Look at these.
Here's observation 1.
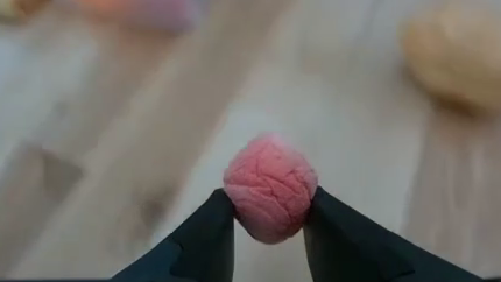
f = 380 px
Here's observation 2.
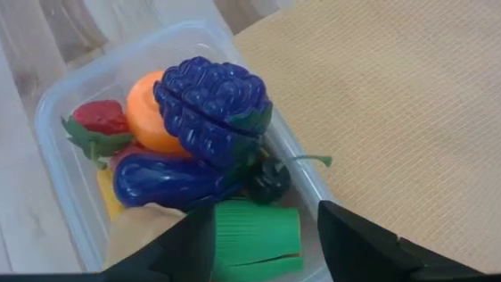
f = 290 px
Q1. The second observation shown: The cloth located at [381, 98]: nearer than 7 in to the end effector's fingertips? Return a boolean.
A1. true

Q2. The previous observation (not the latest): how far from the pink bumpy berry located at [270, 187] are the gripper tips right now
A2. approximately 0.7 in

